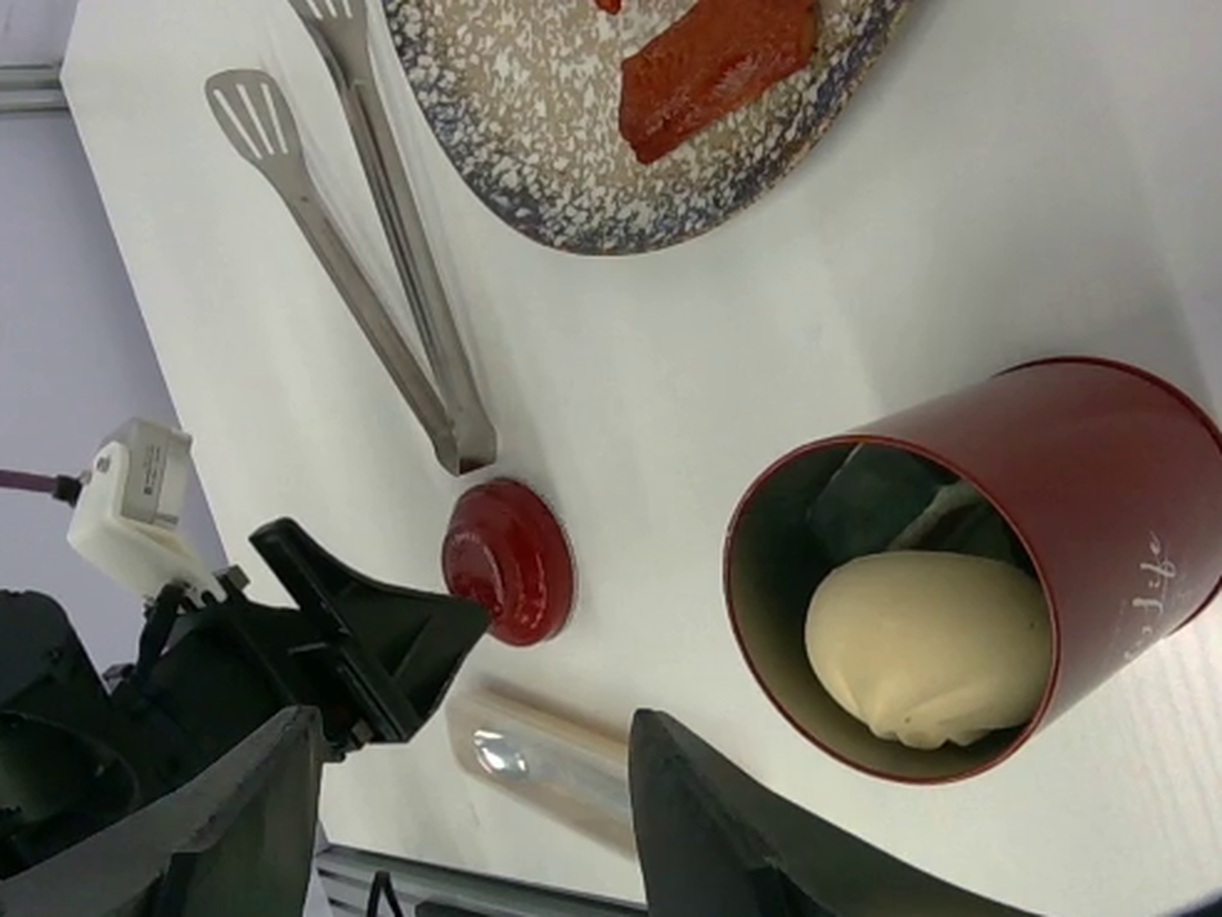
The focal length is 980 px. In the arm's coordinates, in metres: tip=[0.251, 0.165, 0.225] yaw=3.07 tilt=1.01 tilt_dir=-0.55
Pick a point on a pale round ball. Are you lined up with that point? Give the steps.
Pale round ball: at (922, 649)
Where the gripper would land, going straight down: (988, 519)
Error right in the image ≈ 0.004 m
Error up in the image ≈ -0.025 m
Image right, in the arm's axes = (cos(yaw), sin(yaw)) = (cos(3.07), sin(3.07)) = (-0.997, 0.072)
Image up, in the arm's axes = (-sin(yaw), cos(yaw)) = (-0.072, -0.997)
Move = error right × image right + error up × image up = 0.004 × (-0.997, 0.072) + (-0.025) × (-0.072, -0.997) = (-0.002, 0.025) m
Goal = tip + move = (0.251, 0.165) + (-0.002, 0.025) = (0.249, 0.190) m
Distance to move = √((-0.002)² + 0.025²) = 0.025 m
Lined up (within 0.02 m)? 0.025 ≥ 0.02, so no
